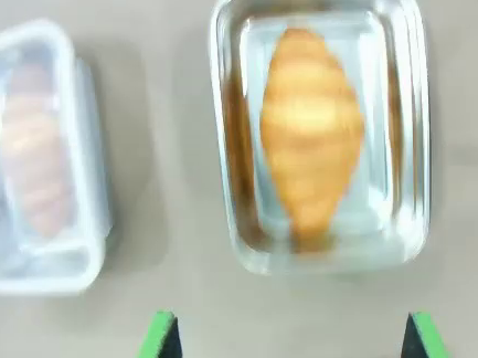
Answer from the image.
Laying a cloth over one half of the frame, right or left, which half leaves the golden croissant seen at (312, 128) uncovered?
A. left
B. right
A
If you cut the picture in two and binned the half without the golden croissant, which half, left or right, did you bin?
A. right
B. left
B
